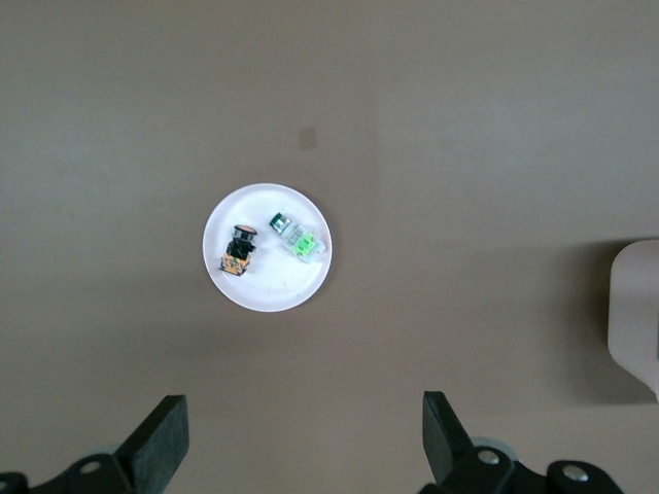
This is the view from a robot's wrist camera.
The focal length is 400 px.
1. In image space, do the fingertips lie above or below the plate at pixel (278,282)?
below
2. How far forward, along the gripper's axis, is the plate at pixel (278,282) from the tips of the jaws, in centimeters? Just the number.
43.0
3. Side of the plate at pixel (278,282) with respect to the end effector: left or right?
left
